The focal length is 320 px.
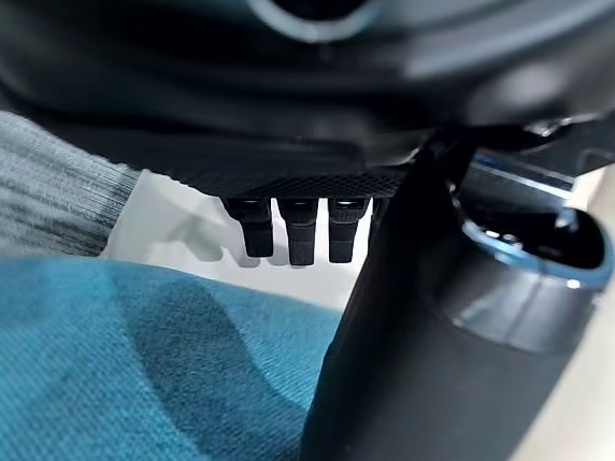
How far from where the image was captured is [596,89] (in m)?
0.05

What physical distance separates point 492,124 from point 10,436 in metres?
0.13

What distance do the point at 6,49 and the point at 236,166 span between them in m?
0.04

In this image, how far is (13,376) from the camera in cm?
10.0

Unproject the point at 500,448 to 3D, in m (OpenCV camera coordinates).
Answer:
(0.035, 0.039, 0.056)

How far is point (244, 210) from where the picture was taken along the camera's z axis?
0.402ft

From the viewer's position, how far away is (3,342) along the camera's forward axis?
109 mm

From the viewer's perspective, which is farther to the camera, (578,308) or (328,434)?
(328,434)

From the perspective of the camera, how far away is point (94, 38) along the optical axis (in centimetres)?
4.7

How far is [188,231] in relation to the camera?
0.906 feet

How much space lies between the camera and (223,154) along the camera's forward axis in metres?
0.06

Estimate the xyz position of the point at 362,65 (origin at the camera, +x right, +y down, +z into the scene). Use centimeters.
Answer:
(0.8, -2.3, 4.6)

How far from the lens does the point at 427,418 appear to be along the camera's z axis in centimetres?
5.4

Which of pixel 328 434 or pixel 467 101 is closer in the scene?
pixel 467 101

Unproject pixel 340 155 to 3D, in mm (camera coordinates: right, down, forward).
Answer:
(6, -14, 61)

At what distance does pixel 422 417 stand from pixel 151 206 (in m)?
0.27

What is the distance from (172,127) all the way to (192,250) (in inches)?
9.22

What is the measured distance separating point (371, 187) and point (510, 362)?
5.1 cm

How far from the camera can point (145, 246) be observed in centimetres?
27.4

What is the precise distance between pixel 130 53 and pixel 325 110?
0.03 meters
